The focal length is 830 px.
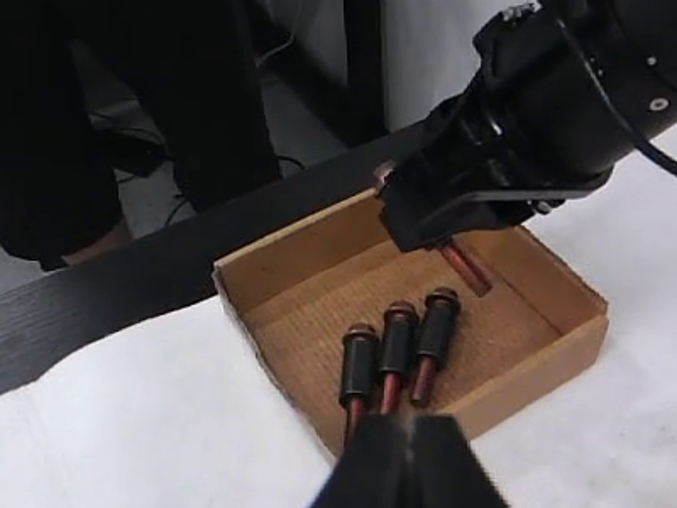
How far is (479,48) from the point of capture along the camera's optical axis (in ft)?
1.018

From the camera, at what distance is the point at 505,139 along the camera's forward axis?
0.959ft

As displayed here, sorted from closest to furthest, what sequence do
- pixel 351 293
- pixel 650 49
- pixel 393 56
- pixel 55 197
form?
pixel 650 49
pixel 351 293
pixel 55 197
pixel 393 56

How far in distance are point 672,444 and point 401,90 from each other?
128.1 cm

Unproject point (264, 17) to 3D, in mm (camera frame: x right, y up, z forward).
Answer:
(-172, 557, 1980)

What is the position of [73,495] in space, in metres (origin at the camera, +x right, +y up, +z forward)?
(-0.126, -0.115, 0.414)

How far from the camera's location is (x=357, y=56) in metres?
1.604

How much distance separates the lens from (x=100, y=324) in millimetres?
497

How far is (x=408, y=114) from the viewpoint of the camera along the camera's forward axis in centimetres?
163.1

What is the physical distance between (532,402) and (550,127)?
0.185 m

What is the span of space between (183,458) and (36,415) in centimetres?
8.6

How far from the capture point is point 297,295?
0.494 m

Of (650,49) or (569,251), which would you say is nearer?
(650,49)

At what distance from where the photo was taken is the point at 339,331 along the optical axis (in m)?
0.473

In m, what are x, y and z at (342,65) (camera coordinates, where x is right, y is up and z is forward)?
(0.009, 0.384, 1.695)

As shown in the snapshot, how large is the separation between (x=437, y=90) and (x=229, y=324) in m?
1.091

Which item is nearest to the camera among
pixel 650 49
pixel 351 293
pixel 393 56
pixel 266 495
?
pixel 650 49

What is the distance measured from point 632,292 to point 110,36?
22.18 inches

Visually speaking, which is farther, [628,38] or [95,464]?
[95,464]

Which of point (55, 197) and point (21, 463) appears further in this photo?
point (55, 197)

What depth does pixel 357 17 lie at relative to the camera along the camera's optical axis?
1545 millimetres

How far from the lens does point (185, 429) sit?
0.435 metres

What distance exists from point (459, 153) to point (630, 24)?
77 millimetres
